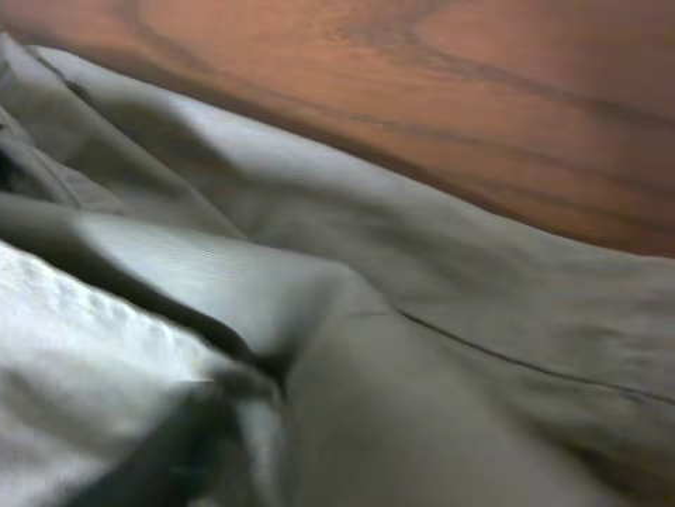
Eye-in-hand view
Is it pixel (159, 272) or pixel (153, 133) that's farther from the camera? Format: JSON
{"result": "pixel (153, 133)"}
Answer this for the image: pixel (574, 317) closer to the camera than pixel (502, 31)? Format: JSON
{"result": true}
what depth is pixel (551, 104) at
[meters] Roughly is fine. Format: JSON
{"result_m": 0.14}
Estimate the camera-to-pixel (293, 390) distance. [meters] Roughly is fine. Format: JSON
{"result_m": 0.12}
